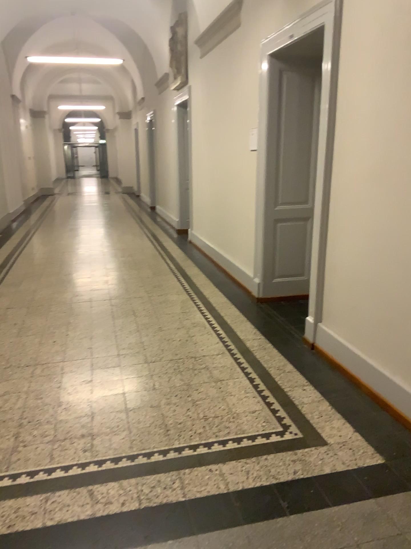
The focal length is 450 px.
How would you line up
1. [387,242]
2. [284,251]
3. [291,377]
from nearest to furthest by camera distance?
[387,242], [291,377], [284,251]

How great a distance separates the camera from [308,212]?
464 cm

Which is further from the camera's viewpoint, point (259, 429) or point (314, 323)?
point (314, 323)

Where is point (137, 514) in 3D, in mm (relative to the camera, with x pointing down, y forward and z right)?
(1041, 1919, -286)

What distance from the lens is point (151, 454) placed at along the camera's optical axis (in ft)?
7.56

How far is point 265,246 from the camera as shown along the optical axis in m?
4.51

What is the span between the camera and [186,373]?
10.4 feet

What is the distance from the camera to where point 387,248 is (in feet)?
8.79

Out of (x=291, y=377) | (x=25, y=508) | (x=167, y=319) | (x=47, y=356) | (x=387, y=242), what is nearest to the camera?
(x=25, y=508)

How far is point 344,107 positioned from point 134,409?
2.36 m

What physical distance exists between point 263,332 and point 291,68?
7.95 ft

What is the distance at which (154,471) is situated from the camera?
218cm

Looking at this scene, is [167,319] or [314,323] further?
[167,319]

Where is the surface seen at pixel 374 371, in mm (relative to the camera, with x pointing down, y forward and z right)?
(634, 2807, 1053)

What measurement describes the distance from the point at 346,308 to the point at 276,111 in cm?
206

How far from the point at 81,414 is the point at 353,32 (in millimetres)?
2882

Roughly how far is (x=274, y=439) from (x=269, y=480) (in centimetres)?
32

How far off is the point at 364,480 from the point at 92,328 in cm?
258

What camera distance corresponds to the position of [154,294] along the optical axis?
482 cm

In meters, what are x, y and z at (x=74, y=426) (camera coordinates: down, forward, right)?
(0.89, 2.54, -0.73)

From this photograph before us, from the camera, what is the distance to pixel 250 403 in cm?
277

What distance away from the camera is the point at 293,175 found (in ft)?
14.6

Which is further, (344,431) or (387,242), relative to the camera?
(387,242)
